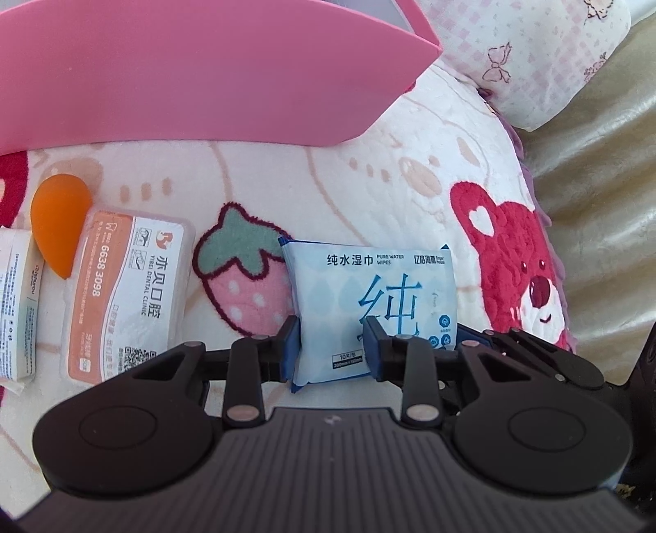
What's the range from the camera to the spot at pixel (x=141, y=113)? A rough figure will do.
13cm
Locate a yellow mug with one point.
no yellow mug visible
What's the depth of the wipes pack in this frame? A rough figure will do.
17cm
